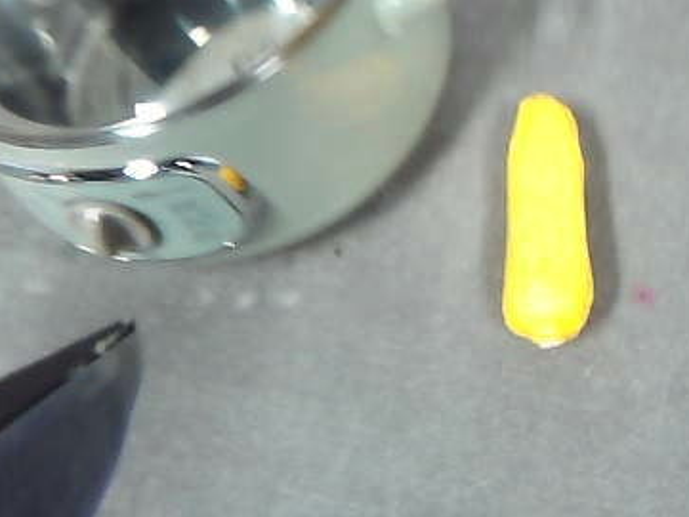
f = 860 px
The corn has a width of 1.5 inches.
The corn sits 15.6 inches from the camera.
